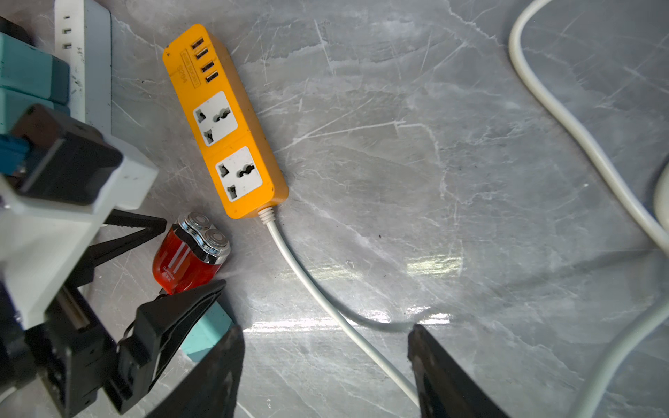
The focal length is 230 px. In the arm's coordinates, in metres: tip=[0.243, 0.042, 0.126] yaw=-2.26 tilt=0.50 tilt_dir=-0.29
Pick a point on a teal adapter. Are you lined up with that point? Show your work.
Teal adapter: at (208, 335)
Where the gripper would land: (355, 264)
Offset right in the image ≈ -0.123 m
Offset up in the image ≈ -0.057 m
Image right, in the arm's axes = (cos(yaw), sin(yaw)) = (cos(-2.26), sin(-2.26)) = (-0.636, -0.772)
Image up, in the arm's axes = (-sin(yaw), cos(yaw)) = (0.772, -0.636)
Move = offset right · image right + offset up · image up = -0.123 · (-0.636, -0.772) + (-0.057) · (0.772, -0.636) = (0.034, 0.131) m
Goal = tip + move = (0.243, 0.042) + (0.034, 0.131) = (0.277, 0.173) m
Length of the move = √(0.034² + 0.131²) = 0.135 m
Lined up (within 0.02 m)? 0.135 ≥ 0.02, so no
